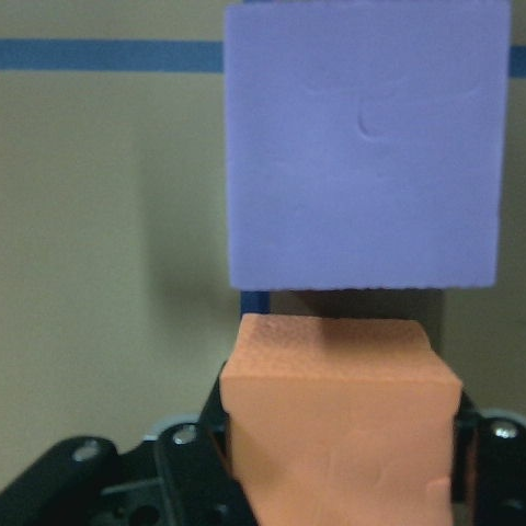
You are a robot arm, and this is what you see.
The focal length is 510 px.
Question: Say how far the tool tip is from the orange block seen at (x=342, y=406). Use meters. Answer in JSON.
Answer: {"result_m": 0.04}

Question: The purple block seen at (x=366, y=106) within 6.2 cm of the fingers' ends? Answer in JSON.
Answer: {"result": false}

